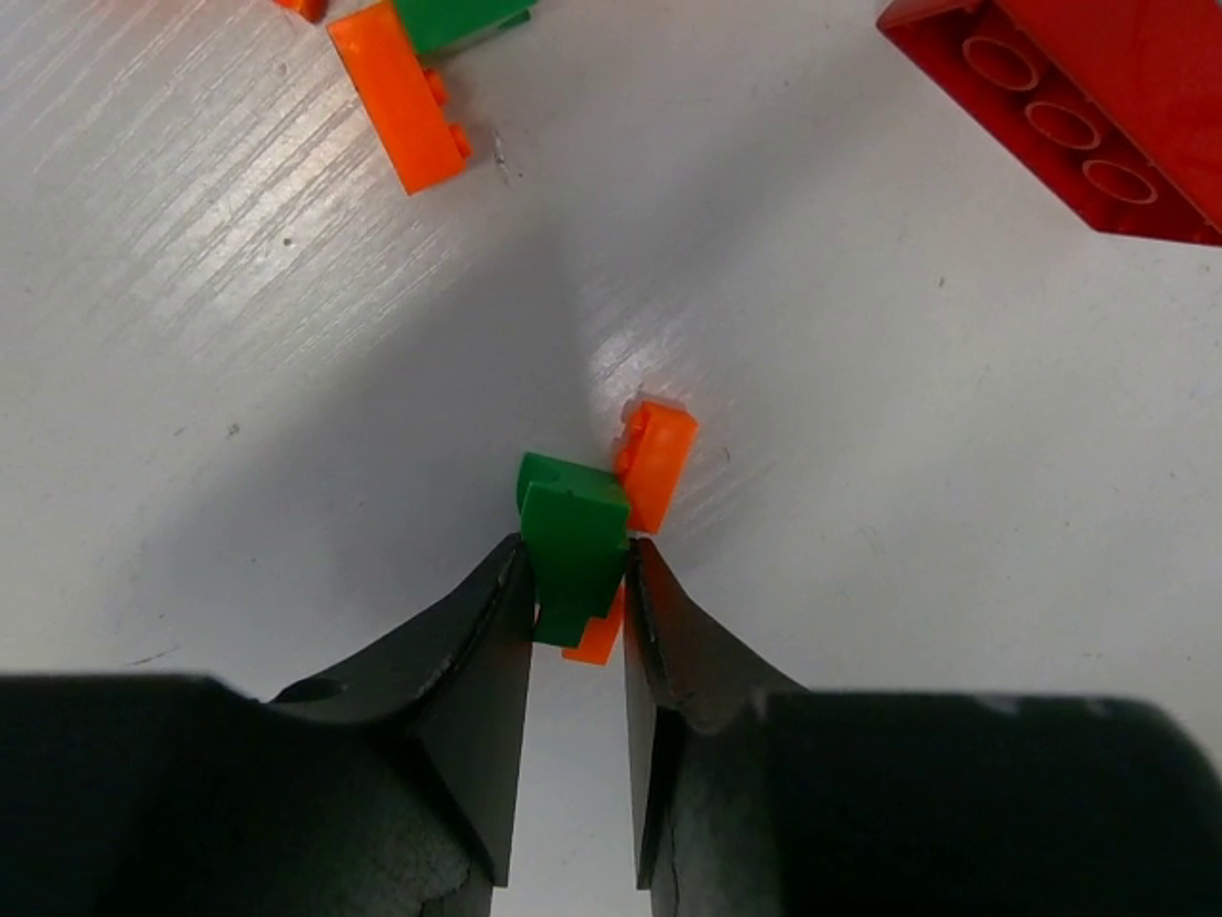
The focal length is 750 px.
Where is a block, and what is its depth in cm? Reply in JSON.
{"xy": [401, 94], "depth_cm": 10.4}
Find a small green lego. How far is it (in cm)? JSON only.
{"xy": [569, 505], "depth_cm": 13.4}
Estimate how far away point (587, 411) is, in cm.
14.3
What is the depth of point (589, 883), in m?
0.194
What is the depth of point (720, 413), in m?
0.148
